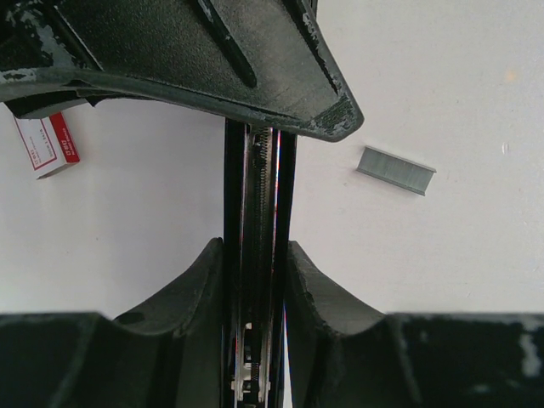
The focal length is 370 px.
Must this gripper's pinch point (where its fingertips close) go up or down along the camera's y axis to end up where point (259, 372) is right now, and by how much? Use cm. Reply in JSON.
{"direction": "down", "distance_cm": 4.5}

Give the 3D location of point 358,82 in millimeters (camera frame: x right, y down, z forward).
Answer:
(42, -59, 180)

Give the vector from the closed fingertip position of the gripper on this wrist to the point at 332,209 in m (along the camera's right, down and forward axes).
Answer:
(0.039, -0.016, 0.050)

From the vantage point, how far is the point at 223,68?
0.101 metres

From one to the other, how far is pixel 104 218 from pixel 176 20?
0.195m

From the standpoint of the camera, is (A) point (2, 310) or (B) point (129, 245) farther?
(A) point (2, 310)

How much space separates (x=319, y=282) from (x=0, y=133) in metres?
0.293

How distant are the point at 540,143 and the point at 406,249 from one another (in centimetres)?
7.4

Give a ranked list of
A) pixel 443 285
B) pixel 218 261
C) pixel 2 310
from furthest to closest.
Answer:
pixel 2 310 > pixel 443 285 > pixel 218 261

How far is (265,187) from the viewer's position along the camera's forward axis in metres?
0.121

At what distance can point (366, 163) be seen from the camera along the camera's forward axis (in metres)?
0.187

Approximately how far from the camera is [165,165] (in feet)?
0.750

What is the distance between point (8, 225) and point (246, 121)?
287 millimetres

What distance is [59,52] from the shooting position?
8.6 cm

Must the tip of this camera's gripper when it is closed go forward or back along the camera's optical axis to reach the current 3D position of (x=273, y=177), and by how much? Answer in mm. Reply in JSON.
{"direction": "back", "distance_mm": 28}

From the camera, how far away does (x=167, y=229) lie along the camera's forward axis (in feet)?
0.788

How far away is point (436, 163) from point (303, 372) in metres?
0.132

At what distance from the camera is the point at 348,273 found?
204 millimetres

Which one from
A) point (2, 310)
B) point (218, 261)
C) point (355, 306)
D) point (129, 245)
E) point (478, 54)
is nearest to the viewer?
point (355, 306)

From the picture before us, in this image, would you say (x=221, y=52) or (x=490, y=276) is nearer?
(x=221, y=52)

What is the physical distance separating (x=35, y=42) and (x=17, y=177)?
0.794ft

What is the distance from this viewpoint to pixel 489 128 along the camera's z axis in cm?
16.6

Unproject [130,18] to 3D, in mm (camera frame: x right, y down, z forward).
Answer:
(-36, -47, 92)

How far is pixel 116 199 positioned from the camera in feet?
0.816

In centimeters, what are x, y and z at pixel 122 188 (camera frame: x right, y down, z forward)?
(-10.1, -1.1, 24.5)

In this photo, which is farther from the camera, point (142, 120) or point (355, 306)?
point (142, 120)

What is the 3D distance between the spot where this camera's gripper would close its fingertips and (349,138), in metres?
0.079
